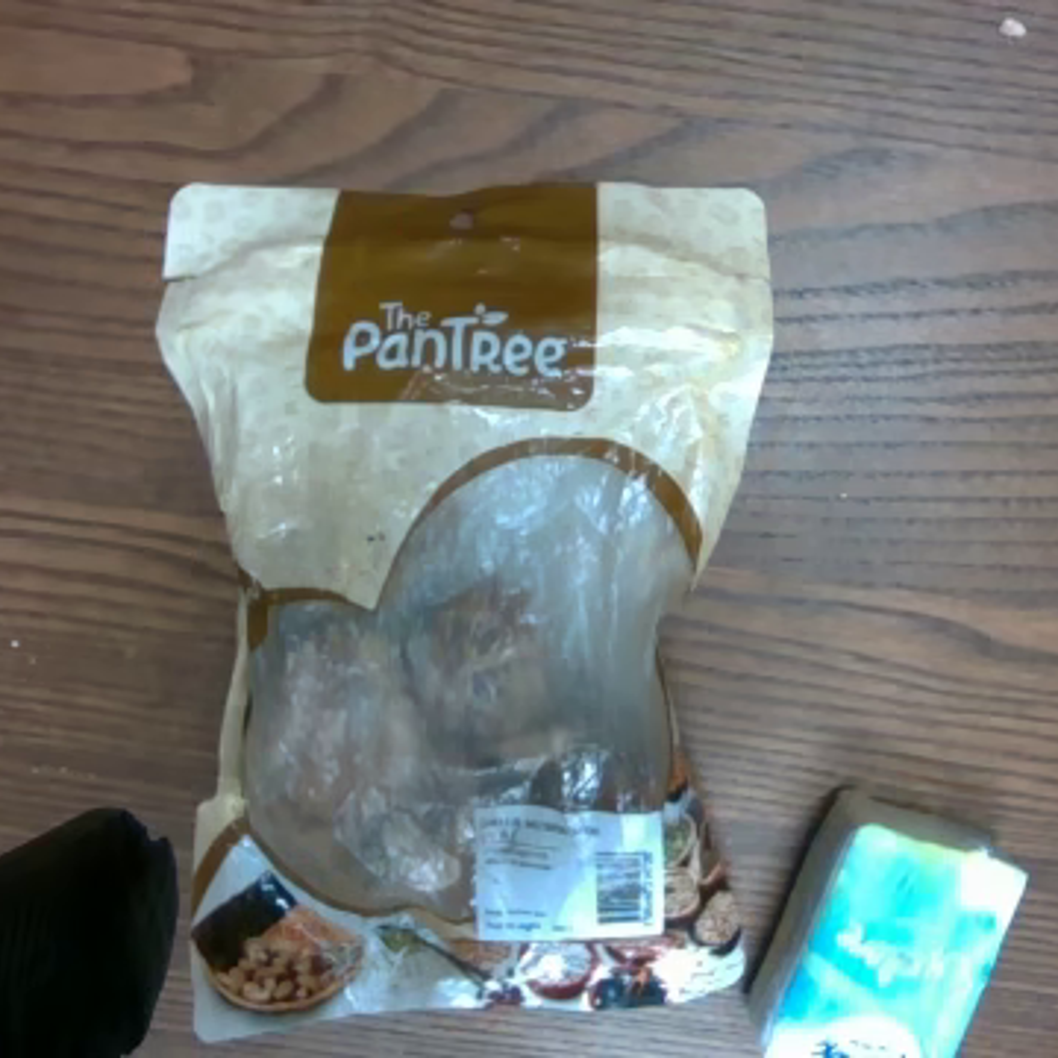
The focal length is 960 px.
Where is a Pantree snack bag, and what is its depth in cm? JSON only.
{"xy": [468, 365], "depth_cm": 23.0}
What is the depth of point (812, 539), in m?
0.267
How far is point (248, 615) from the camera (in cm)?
23.6
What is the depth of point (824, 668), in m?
0.272
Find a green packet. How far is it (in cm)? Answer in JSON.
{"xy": [903, 894], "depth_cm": 25.3}
